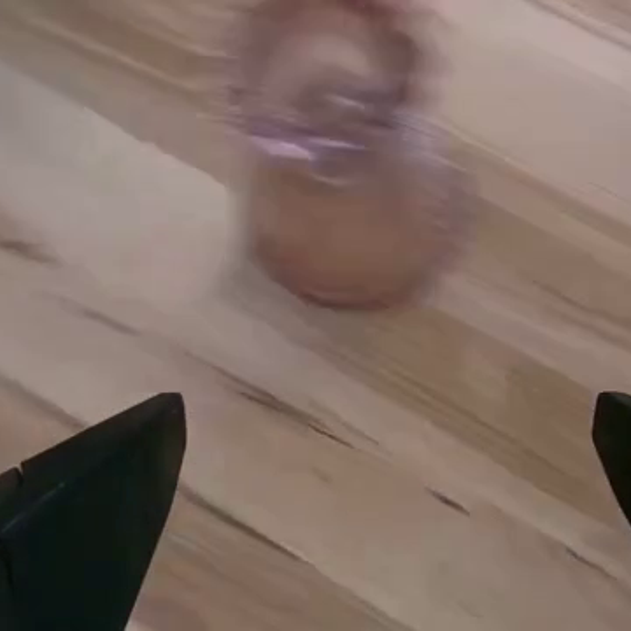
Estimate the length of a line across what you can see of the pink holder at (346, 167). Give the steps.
True size ≈ 6.2 cm
Opposite edges: (244, 165), (432, 139)
Apparent size = √((432 − 244)² + (165 − 139)²) = 190 px
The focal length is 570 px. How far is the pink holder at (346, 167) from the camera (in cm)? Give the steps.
Depth = focal length × true size ÷ apparent size = 570 × 6.2 ÷ 190 = 18.6 cm
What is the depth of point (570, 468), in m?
0.172
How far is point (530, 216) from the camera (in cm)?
17.9
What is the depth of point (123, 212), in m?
0.191
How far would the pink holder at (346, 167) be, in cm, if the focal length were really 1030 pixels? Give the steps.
Depth = focal length × true size ÷ apparent size = 1030 × 6.2 ÷ 190 = 33.6 cm
